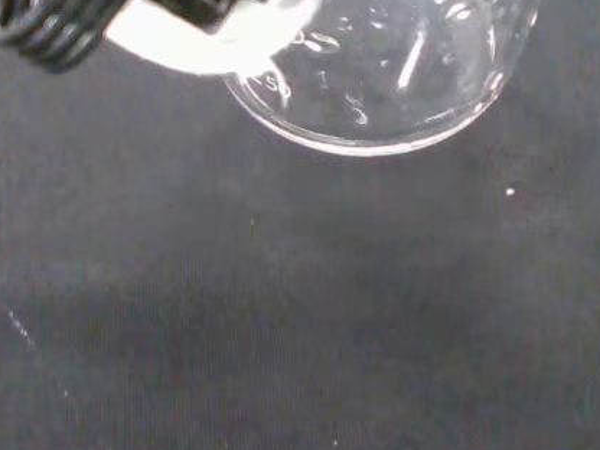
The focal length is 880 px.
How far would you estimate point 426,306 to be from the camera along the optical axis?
16.6cm

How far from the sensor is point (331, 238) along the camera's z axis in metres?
0.18

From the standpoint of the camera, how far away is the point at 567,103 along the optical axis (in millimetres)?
194

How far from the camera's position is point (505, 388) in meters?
0.15

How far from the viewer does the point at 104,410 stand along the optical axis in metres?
0.16

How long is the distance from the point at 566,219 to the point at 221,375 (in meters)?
0.07

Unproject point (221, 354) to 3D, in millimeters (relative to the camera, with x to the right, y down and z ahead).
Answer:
(-14, 24, 162)

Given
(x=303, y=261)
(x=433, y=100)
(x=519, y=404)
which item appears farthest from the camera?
(x=433, y=100)

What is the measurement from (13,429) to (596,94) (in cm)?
13.8

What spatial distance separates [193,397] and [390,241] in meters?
0.05

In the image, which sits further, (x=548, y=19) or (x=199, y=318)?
(x=548, y=19)

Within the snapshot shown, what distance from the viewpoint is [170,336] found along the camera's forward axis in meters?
0.17

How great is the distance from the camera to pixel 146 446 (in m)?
0.15

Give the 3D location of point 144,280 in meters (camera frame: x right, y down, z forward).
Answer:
(-0.030, 0.011, 0.173)

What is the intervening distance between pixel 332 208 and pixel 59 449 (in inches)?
2.74

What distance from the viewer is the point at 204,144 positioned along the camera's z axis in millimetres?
193

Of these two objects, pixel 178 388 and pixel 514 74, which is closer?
pixel 178 388
